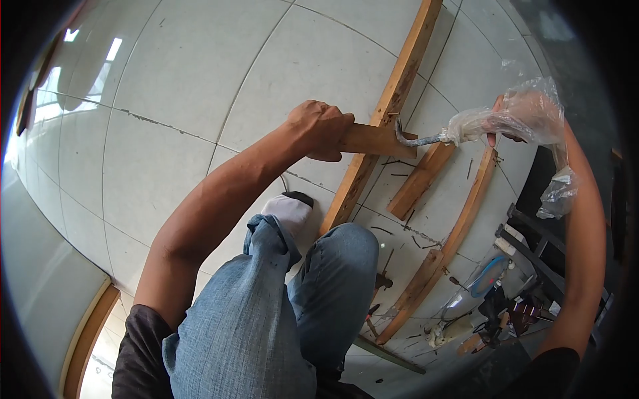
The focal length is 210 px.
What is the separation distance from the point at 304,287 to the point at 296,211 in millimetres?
181

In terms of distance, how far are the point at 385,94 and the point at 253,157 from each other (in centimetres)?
33.6

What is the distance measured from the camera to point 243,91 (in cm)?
37.8

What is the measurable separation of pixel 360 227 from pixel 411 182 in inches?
8.44

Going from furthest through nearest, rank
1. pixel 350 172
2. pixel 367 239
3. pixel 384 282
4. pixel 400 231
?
1. pixel 384 282
2. pixel 400 231
3. pixel 350 172
4. pixel 367 239

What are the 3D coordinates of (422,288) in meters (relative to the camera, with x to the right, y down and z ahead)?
(0.430, 0.306, 0.695)

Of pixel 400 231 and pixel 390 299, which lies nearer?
pixel 400 231

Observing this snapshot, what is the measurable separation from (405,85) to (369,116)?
0.394 ft

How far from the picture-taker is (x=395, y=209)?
524mm

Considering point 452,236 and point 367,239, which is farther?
point 452,236

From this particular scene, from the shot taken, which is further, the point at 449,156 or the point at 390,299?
the point at 390,299

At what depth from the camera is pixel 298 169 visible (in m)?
0.480

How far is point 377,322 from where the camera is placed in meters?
0.808

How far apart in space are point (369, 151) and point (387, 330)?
2.859ft

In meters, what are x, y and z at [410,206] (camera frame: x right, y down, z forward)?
(0.267, -0.015, 0.523)

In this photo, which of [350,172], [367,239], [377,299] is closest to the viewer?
[367,239]

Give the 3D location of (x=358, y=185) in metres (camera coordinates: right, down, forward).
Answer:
(0.102, -0.061, 0.464)

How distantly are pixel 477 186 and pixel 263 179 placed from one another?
26.74 inches

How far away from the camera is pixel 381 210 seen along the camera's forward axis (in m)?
0.559

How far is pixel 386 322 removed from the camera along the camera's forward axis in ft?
2.704

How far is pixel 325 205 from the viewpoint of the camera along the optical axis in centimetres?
52.7

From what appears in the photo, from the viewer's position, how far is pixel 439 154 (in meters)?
0.467

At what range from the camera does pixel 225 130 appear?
1.358 ft
